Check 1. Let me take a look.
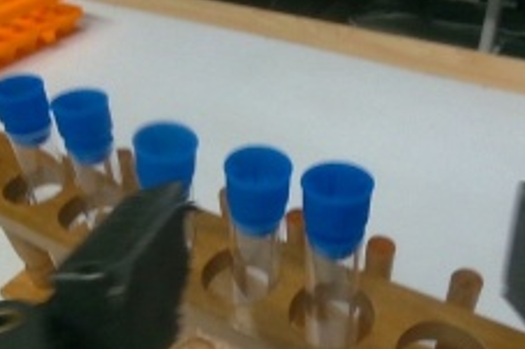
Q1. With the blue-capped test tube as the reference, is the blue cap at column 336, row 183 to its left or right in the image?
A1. Right

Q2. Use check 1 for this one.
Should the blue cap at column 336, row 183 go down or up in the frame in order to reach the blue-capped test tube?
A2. Up

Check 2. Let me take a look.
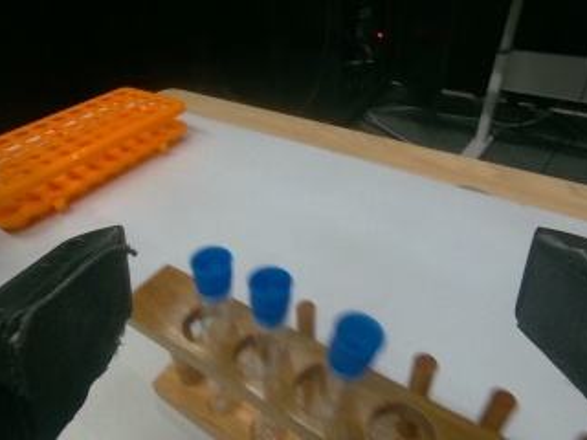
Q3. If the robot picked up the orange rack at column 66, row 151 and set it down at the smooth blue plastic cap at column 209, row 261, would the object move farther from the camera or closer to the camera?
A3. Closer

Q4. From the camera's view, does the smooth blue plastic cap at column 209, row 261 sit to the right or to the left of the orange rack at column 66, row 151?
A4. Right

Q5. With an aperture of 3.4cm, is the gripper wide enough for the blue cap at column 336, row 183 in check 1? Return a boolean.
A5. True

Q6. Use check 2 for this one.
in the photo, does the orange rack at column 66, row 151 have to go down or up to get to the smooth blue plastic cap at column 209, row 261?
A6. Down

